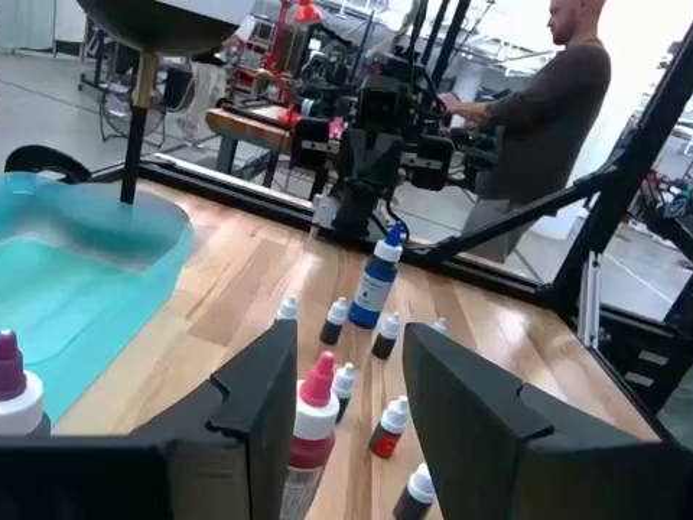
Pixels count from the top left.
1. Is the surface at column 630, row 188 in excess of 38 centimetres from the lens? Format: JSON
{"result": true}
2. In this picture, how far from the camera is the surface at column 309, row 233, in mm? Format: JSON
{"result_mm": 756}
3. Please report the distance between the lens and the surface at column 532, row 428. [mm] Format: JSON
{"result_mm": 63}
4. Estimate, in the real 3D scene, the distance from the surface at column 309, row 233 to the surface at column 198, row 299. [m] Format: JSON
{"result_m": 0.314}
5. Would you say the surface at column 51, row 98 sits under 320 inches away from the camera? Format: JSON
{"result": true}
